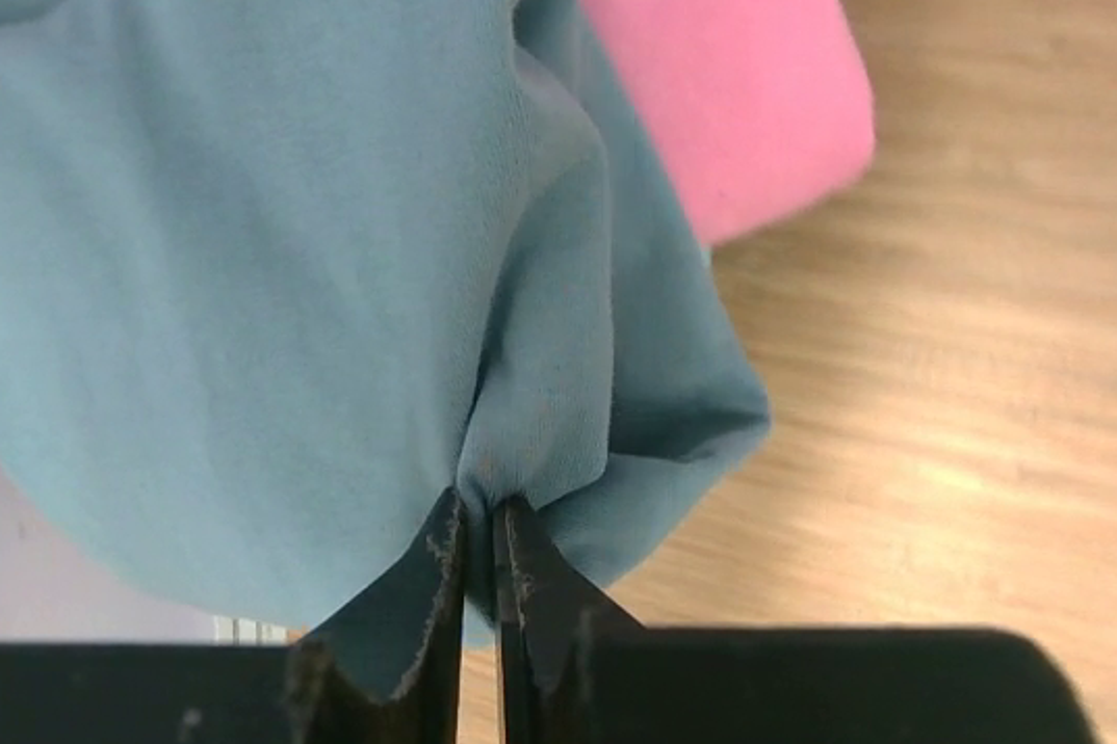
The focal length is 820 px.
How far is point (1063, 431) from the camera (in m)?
0.21
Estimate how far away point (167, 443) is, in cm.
18.8
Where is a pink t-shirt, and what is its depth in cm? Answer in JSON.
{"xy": [720, 52], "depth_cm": 15.9}
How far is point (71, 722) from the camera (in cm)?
3.2
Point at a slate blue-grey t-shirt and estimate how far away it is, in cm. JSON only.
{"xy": [231, 260], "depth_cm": 16.9}
